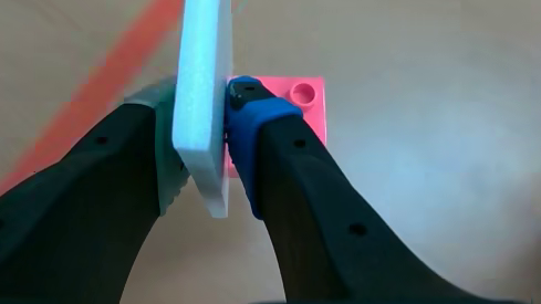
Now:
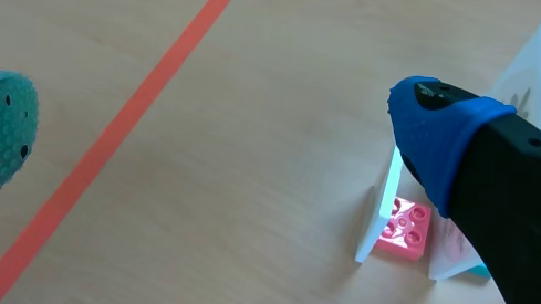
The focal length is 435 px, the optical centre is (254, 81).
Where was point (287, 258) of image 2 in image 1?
out of view
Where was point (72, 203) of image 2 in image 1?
out of view
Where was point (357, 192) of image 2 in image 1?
hidden
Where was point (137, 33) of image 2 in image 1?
[78, 0]
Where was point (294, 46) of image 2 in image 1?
[325, 43]
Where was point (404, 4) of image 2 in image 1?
out of view
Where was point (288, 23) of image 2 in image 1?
[314, 5]
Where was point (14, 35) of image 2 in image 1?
out of view
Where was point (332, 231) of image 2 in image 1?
out of view
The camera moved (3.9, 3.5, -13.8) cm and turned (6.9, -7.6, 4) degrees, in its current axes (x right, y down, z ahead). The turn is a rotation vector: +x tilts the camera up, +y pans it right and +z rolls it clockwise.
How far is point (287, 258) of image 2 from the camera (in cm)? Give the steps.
Same point in image 1: out of view, so can't triangulate
Depth by eye ≈ 28.8 cm
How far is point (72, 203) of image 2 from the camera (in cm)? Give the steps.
Same point in image 1: out of view, so can't triangulate
Depth by eye ≈ 31.8 cm
